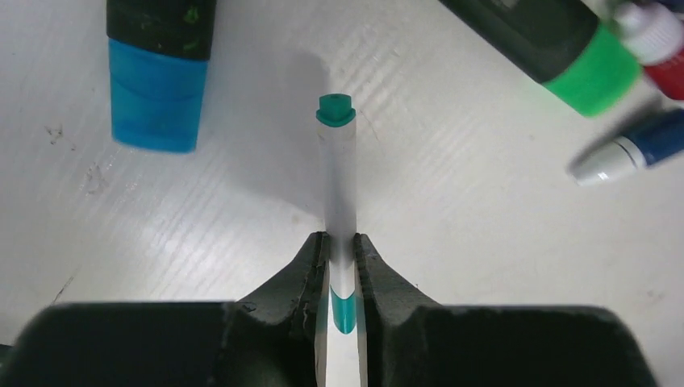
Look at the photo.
**How wide must the gripper open to fit around the blue-capped marker near 335,114? Tell me briefly.**
That'd be about 1.2 cm.

**If I'm looking through this camera, how far away is the blue-capped marker near 335,114? Tell me briefly.**
Maybe 10.9 cm.

